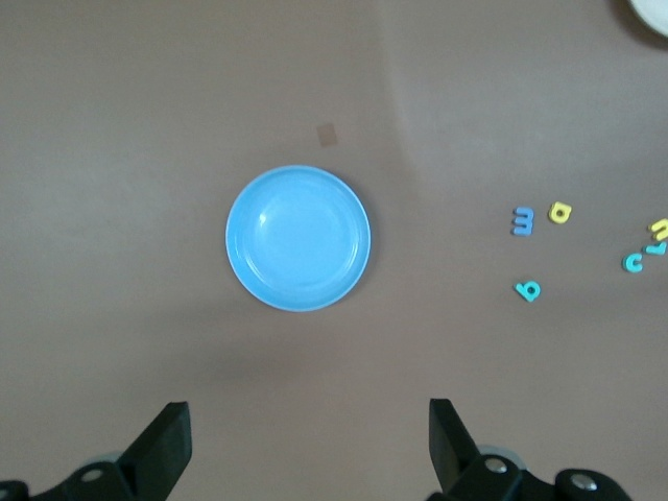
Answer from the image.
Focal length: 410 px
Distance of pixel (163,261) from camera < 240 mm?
no
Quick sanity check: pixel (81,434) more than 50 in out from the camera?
no
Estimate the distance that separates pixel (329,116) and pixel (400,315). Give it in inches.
roughly 11.6 in
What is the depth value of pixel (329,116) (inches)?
roughly 21.7 in
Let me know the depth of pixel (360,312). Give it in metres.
roughly 0.580 m
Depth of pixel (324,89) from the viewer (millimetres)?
roughly 548 mm
